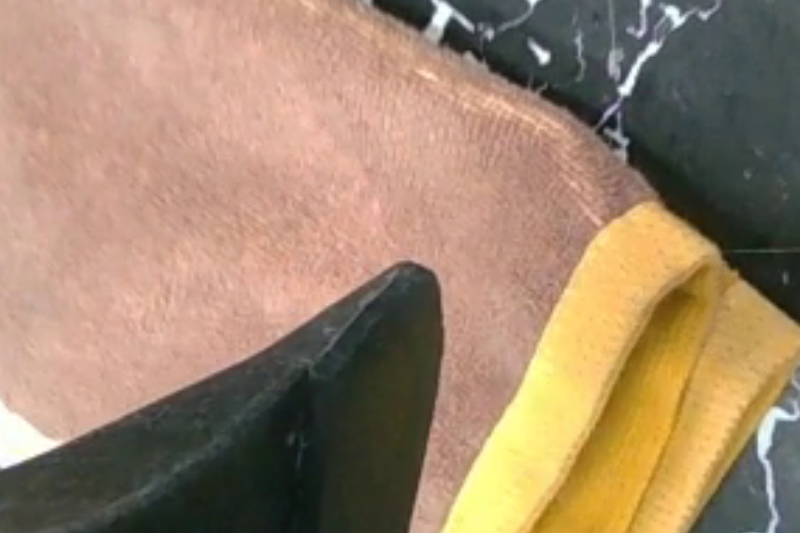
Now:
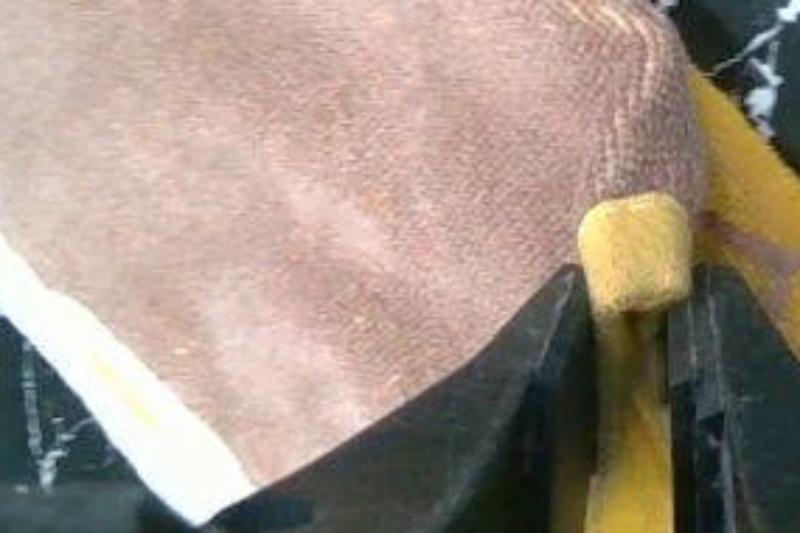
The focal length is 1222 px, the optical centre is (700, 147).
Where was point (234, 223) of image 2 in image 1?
[213, 340]
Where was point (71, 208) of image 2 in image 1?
[65, 365]
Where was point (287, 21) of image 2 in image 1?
[234, 169]
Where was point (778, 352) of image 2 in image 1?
on the gripper
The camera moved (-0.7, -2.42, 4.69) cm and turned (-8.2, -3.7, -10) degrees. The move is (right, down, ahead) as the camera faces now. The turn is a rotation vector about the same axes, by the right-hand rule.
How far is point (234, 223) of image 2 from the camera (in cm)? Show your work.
Match in image 1: (213, 340)
Lens distortion: small
Without the rotation = (213, 340) rotated by (8.2, 3.7, 10) degrees = (295, 84)
Shift in y = 84 − 223 = -139 px
Pixels from centre = 84 − 147 = -63 px
Depth = (focal length × move down − pixels from centre × move ahead) ÷ shift = (1222 × (-2.42) − (-63) × 4.69) ÷ (-139) = (-2957.24 − (-295.47)) ÷ (-139) = -2661.77 ÷ (-139) = 19.1 cm
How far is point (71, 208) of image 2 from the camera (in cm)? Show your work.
Match in image 1: (65, 365)
Lens distortion: small
Without the rotation = (65, 365) rotated by (8.2, 3.7, 10) degrees = (155, 83)
Shift in y = 83 − 208 = -125 px
Pixels from centre = 83 − 147 = -64 px
Depth = (focal length × move down − pixels from centre × move ahead) ÷ shift = (1222 × (-2.42) − (-64) × 4.69) ÷ (-125) = (-2957.24 − (-300.16)) ÷ (-125) = -2657.08 ÷ (-125) = 21.3 cm
